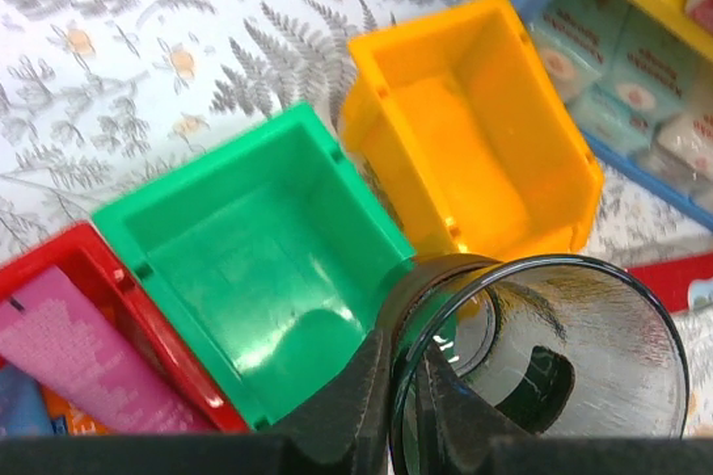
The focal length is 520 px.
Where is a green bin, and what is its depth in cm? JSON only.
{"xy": [236, 278], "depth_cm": 31.7}
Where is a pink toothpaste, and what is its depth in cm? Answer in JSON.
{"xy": [79, 352], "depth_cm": 23.2}
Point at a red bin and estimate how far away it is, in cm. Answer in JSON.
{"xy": [171, 352], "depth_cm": 23.1}
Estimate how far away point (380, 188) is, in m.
0.363
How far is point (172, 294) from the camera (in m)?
0.234
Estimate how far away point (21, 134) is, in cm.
29.2
